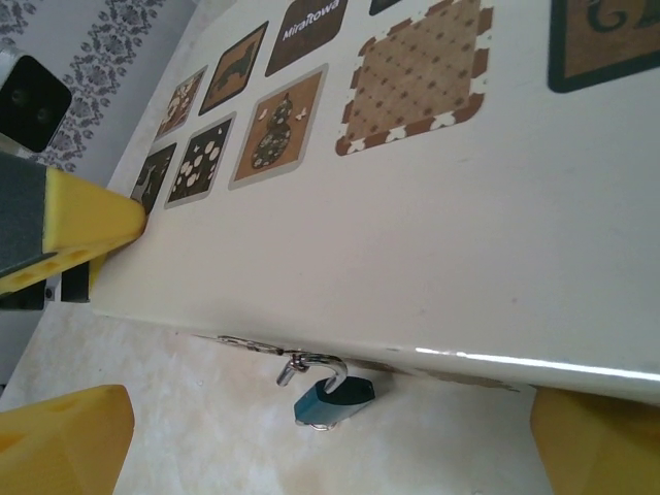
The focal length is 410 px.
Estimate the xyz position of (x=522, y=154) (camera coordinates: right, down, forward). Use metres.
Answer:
(0.033, -0.017, 0.069)

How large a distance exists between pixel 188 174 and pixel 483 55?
0.124m

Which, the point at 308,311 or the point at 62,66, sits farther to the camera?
the point at 62,66

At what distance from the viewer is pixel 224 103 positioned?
0.171 meters

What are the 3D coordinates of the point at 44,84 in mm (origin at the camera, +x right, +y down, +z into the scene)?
(-153, -90, 216)

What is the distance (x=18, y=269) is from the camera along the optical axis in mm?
151

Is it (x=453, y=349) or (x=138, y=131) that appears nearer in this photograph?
(x=453, y=349)

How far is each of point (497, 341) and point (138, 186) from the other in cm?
19.8

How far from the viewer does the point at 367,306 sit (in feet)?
0.262

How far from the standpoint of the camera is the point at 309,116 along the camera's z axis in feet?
0.395

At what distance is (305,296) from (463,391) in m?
0.085

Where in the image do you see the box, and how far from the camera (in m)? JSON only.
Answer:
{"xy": [495, 237], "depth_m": 0.067}

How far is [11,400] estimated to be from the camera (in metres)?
0.499

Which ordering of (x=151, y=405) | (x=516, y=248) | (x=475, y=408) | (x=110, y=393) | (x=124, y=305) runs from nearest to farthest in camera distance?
1. (x=516, y=248)
2. (x=110, y=393)
3. (x=475, y=408)
4. (x=124, y=305)
5. (x=151, y=405)

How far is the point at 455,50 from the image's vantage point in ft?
0.293

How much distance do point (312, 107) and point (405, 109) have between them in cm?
3.7

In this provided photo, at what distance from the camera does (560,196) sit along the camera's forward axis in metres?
0.063

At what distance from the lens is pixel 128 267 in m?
0.175
